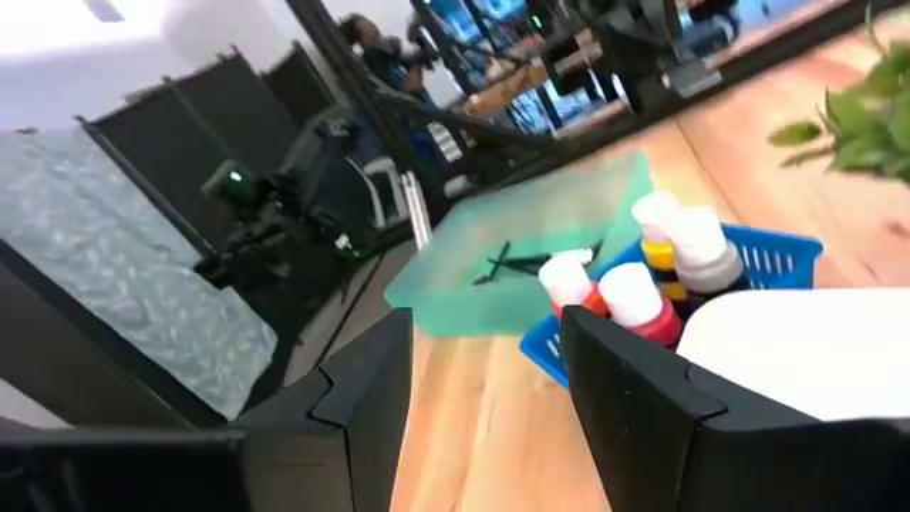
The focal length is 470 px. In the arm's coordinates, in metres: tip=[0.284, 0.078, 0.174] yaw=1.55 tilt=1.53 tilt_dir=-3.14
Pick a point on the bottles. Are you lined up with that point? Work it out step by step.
Bottles: pixel (640, 286)
Where the gripper would land if lowered vertically: below the image
Gap right in the image ≈ 0.043 m
Gap up in the image ≈ 0.123 m
Image right, in the arm's axes = (cos(yaw), sin(yaw)) = (cos(1.55), sin(1.55)) = (0.021, 1.000)
Image up, in the arm's axes = (-sin(yaw), cos(yaw)) = (-1.000, 0.021)
Move = gap right × image right + gap up × image up = 0.043 × (0.021, 1.000) + 0.123 × (-1.000, 0.021) = (-0.122, 0.046) m
Goal = tip + move = (0.284, 0.078) + (-0.122, 0.046) = (0.162, 0.124) m
Distance to move = √((-0.122)² + 0.046²) = 0.130 m
Lined up (within 0.02 m)? 0.130 ≥ 0.02, so no
